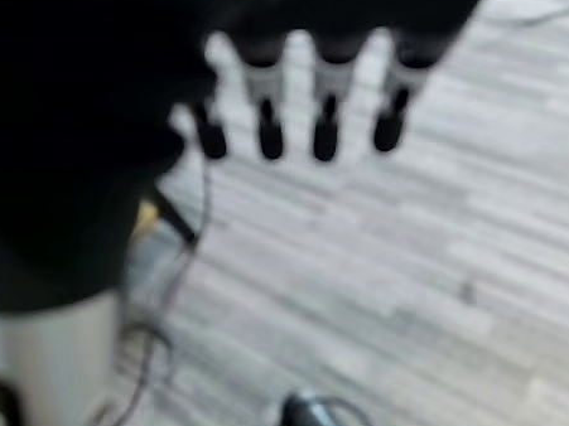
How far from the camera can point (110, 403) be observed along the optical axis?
3.70 inches

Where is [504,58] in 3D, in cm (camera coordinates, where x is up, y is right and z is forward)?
(29.7, 42.2, 70.8)

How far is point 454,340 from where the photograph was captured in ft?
1.62

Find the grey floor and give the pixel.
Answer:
(541,280)

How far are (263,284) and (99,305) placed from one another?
51.8cm

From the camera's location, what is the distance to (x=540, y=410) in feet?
1.44

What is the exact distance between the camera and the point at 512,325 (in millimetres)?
490

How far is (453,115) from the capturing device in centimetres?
66.8

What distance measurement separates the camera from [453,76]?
0.71 m

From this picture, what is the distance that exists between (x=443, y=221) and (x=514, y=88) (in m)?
0.31

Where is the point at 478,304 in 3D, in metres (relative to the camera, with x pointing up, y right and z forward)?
(-0.125, 0.266, 0.511)

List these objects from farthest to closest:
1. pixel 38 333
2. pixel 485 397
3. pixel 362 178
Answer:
pixel 362 178, pixel 485 397, pixel 38 333

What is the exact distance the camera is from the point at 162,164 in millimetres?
64

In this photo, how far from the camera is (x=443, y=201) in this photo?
594 mm

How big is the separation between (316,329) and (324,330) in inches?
0.50

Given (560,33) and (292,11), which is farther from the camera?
(560,33)

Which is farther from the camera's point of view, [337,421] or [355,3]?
[337,421]

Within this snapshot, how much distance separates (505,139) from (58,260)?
2.322 feet
